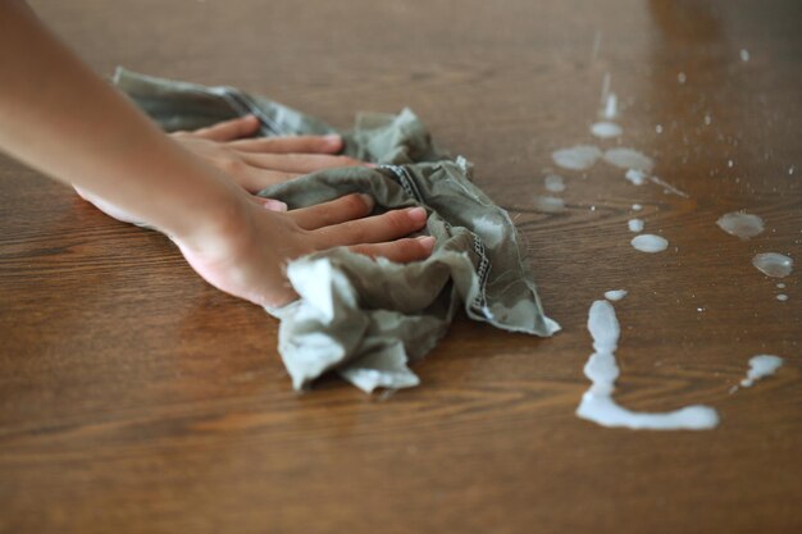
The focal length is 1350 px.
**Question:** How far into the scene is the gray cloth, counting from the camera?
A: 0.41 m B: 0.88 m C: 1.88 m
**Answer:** B

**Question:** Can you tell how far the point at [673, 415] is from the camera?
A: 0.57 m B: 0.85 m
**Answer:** B

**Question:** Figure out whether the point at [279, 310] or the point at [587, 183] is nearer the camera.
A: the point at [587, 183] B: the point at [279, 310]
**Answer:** B

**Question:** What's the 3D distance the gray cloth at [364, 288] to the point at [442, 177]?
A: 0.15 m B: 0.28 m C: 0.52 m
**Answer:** A

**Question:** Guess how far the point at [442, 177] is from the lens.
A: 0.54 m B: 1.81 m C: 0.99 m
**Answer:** C

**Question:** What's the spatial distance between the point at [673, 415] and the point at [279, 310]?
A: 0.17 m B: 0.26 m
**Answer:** B

